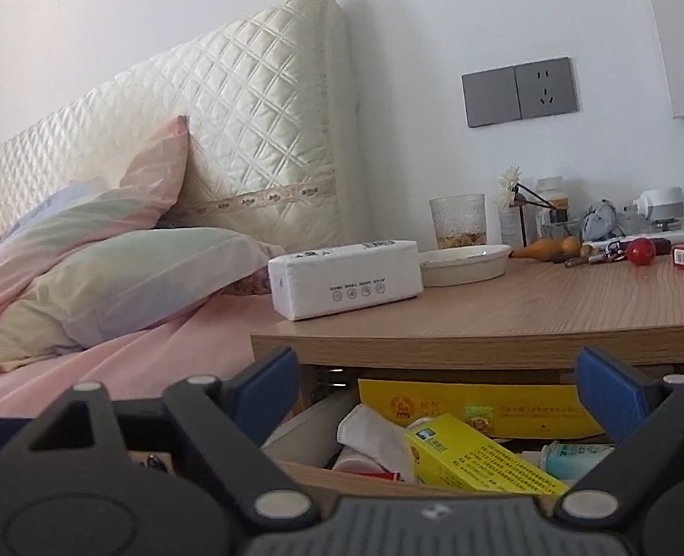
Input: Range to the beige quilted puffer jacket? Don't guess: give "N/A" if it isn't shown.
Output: N/A
Input: How far is the white tissue pack at (345, 279) away from the surface at (35, 8)? Don't guess: give "N/A" if it isn't shown.
Output: 66.9 in
Input: What distance separates the surface at (460, 8) from the camera?
Output: 28.9 in
Input: Tell me: the surface at (121, 19) or the surface at (418, 273), which is nearer the camera?
Output: the surface at (418, 273)
Input: which one closer to camera, the surface at (273, 115) or the red ball? Don't guess: give "N/A" if it isn't shown.
Output: the red ball
